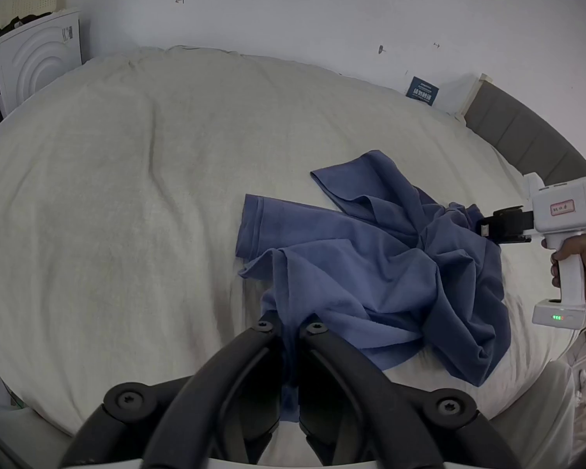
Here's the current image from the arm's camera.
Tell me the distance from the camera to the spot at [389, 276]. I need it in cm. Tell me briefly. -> It's 19.1cm away.
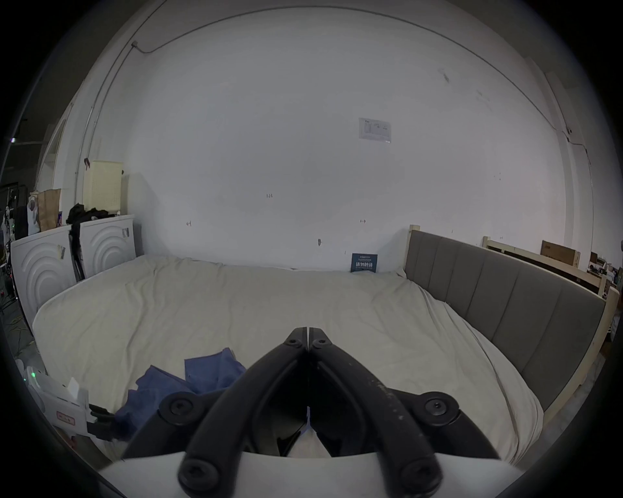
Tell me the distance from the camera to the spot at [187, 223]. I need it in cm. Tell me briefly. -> It's 118.4cm away.
